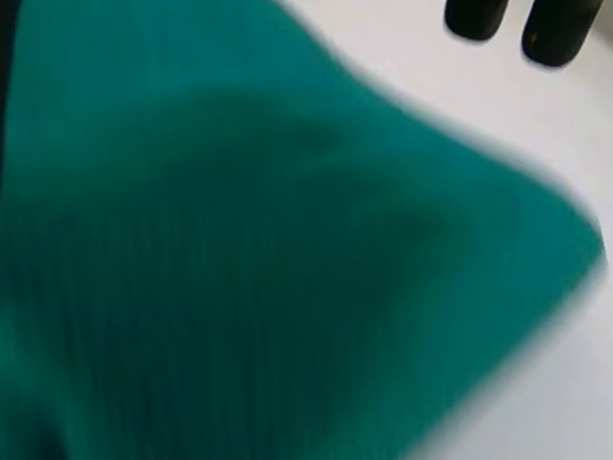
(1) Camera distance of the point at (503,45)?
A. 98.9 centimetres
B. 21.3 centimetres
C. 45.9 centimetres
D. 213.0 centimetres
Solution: C.
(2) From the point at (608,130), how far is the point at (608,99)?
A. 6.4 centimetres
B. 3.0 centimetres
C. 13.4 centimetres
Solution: A.
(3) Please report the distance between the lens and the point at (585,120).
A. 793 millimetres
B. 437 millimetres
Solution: B.
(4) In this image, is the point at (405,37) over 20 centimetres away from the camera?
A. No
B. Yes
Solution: B.
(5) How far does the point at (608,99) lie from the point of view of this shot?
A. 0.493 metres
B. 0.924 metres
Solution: A.
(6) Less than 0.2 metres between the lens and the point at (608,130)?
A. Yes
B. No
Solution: B.
